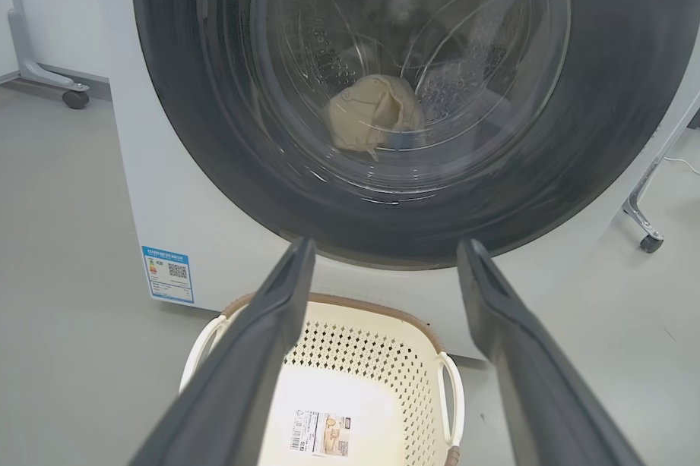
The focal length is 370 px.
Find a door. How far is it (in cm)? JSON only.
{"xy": [620, 121], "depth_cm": 33.5}
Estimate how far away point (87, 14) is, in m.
0.96
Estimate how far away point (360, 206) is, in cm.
43.6
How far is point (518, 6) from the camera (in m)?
0.34
